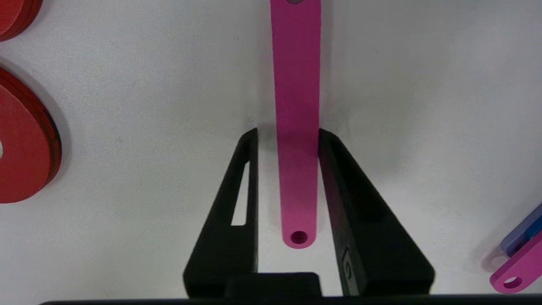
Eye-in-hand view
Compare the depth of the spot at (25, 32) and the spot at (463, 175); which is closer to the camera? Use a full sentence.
Of the spot at (25, 32) and the spot at (463, 175), the camera is closer to the spot at (25, 32).
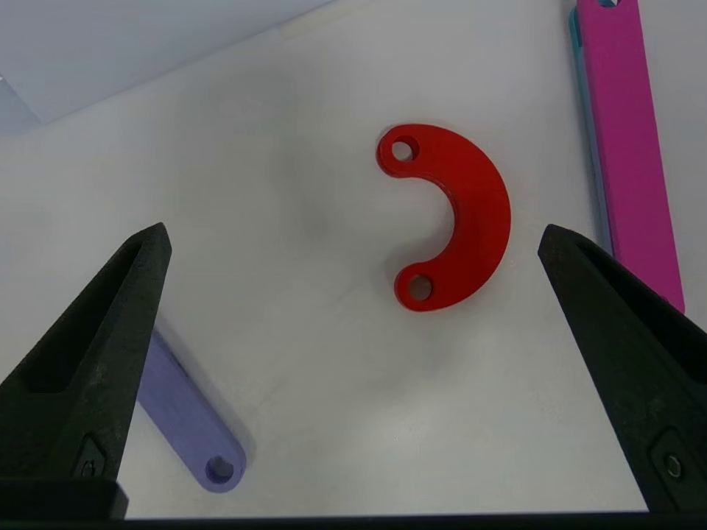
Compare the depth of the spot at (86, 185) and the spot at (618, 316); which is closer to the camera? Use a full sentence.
Of the spot at (86, 185) and the spot at (618, 316), the camera is closer to the spot at (618, 316).
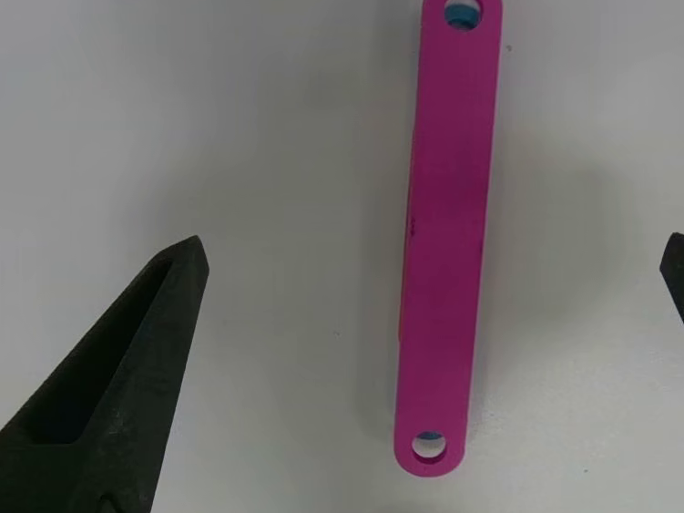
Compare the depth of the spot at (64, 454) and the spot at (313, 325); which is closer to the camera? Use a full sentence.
Of the spot at (64, 454) and the spot at (313, 325), the camera is closer to the spot at (64, 454).
